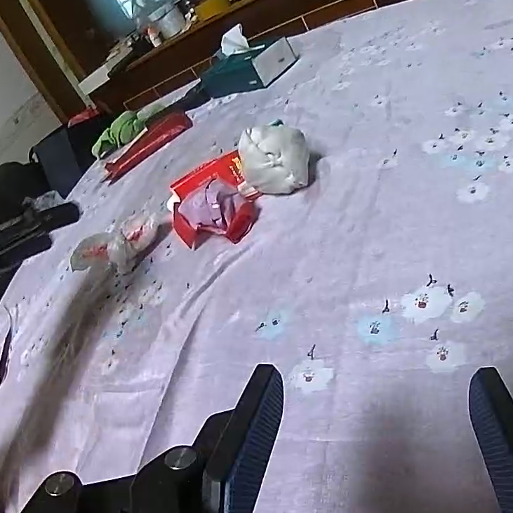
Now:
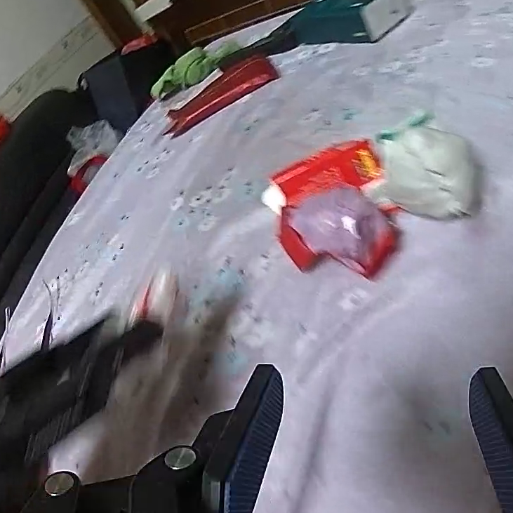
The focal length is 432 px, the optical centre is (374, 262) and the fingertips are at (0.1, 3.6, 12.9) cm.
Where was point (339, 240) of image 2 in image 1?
[209, 213]
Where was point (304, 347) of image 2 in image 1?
[187, 296]
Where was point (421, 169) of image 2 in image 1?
[260, 153]
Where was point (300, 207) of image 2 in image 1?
[185, 198]
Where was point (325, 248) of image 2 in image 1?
[200, 221]
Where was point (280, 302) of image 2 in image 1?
[175, 272]
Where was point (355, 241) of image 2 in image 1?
[219, 211]
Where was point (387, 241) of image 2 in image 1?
[244, 211]
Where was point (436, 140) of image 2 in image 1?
[270, 131]
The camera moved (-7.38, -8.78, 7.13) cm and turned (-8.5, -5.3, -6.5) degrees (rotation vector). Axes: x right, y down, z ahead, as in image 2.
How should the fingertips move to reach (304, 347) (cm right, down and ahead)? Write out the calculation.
In image 1: (187, 296)
Lens distortion: large, but it has little effect on this depth
Without the rotation = (187, 296) rotated by (8.5, 5.3, 6.5) degrees = (233, 213)
Parallax in y = 213 − 347 = -134 px
Pixels from centre = 213 − 262 = -49 px
Depth = (focal length × move down − pixels from centre × move ahead) ÷ parallax = (432 × (-8.78) − (-49) × 7.13) ÷ (-134) = (-3792.96 − (-349.37)) ÷ (-134) = -3443.59 ÷ (-134) = 25.7 cm
Right of the camera = (x − centre x) × depth ÷ focal length = (304 − 374) × 25.7 ÷ 432 = -4.2 cm
Down from the camera = (y − centre y) × depth ÷ focal length = (347 − 262) × 25.7 ÷ 432 = 5.1 cm
Offset = (right, down, depth) − fingertips = (-4.2, 5.1, 25.7) − (0.1, 3.6, 12.9) = (-4.3, 1.5, 12.8) cm
If I closed now, would that point be between the fingertips? no
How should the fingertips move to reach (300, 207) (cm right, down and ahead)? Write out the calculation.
In image 1: (185, 198)
Lens distortion: too large to triangulate
Depth ≈ 27.4 cm
Right of the camera ≈ -4.8 cm
Down from the camera ≈ -3.6 cm
Offset = (right, down, depth) − fingertips = (-4.8, -3.6, 27.4) − (0.1, 3.6, 12.9) = (-4.9, -7.2, 14.5) cm
If I closed now, would that point be between the fingertips? no
